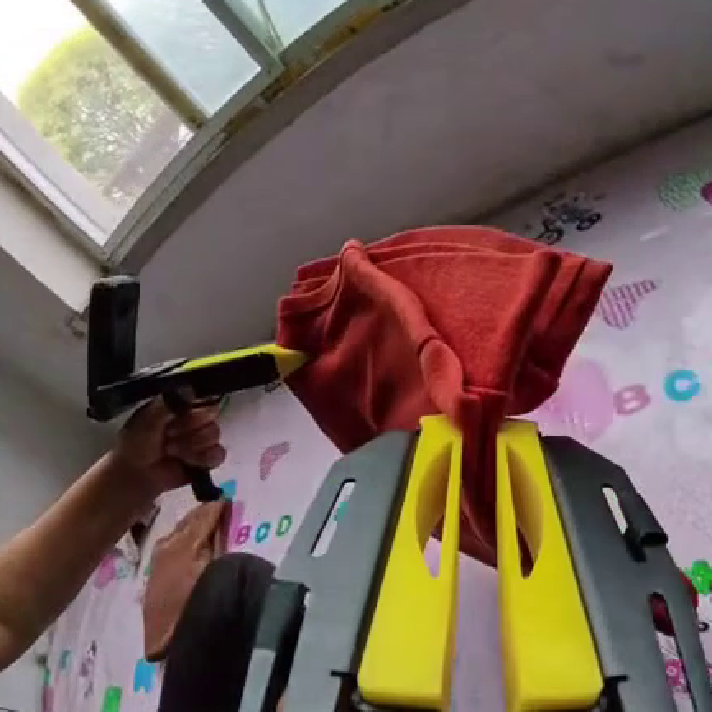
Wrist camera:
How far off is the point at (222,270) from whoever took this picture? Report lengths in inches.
43.1 inches

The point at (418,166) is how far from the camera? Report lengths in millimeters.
851 millimeters

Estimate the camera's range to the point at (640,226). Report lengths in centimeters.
56.9 centimeters

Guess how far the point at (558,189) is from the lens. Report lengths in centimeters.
77.5 centimeters

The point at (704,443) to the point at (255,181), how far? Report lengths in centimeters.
90.1 centimeters

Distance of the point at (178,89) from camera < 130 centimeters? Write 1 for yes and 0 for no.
1

